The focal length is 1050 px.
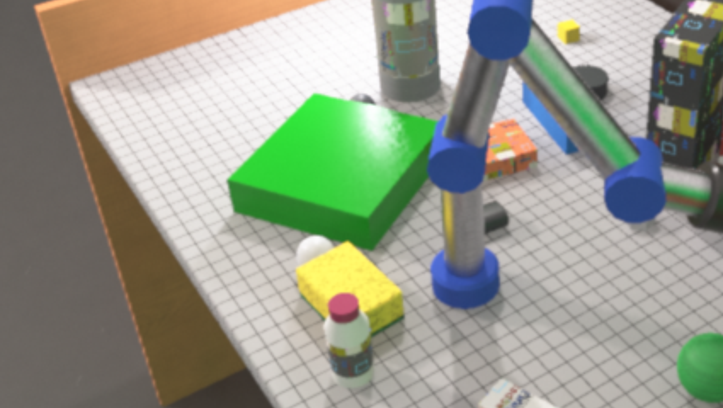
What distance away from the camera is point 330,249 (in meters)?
1.190

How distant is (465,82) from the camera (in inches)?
38.42

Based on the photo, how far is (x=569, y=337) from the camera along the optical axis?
1.092 metres

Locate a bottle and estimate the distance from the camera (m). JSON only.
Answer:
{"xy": [349, 342], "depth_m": 1.033}

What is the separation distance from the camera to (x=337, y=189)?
4.067 feet

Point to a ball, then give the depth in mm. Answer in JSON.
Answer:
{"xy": [711, 368], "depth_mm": 965}

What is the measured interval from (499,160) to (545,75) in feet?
1.205

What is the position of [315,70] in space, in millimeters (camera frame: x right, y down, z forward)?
(-67, -196, 1548)

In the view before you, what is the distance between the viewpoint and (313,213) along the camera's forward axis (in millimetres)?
1236

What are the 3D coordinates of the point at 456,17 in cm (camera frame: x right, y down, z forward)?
(14.9, -29.3, 163.2)

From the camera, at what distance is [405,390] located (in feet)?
3.490

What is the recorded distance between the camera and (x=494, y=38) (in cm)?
92.2

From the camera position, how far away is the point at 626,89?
4.710ft
